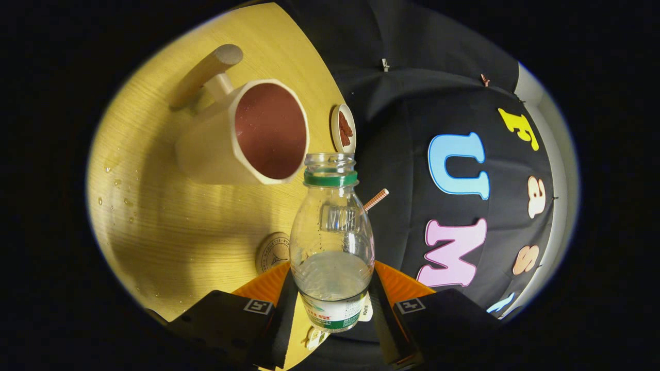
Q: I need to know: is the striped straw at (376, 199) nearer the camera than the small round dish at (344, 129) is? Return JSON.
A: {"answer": true}
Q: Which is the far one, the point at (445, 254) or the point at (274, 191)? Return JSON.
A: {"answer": "point at (445, 254)"}
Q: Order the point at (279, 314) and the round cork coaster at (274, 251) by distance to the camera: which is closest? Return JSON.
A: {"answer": "point at (279, 314)"}
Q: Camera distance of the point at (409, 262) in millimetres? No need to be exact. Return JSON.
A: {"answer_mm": 557}
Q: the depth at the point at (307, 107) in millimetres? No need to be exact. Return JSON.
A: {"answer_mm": 364}
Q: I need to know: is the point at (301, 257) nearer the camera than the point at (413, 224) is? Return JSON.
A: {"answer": true}
